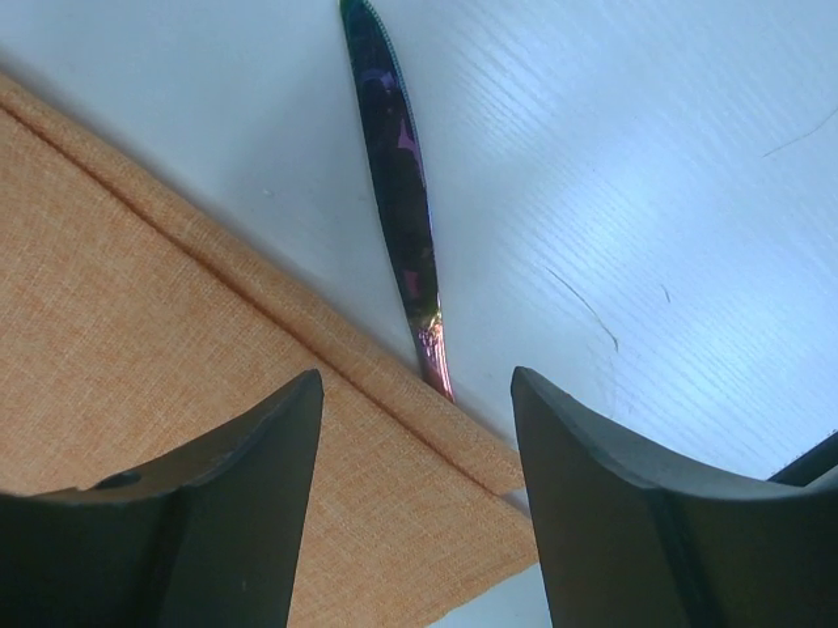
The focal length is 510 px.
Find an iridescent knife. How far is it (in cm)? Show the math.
Position in the image: (388, 124)
Edge pixels: (378, 203), (425, 194)
Size in pixels = √((425 - 378)² + (203 - 194)²) = 48 px
Physical size ≈ 1.9 cm
Depth = focal length · physical size / size in pixels = 510 · 1.9 / 48 = 20.2 cm
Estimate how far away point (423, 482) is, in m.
0.236
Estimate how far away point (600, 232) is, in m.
0.208
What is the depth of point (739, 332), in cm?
22.4
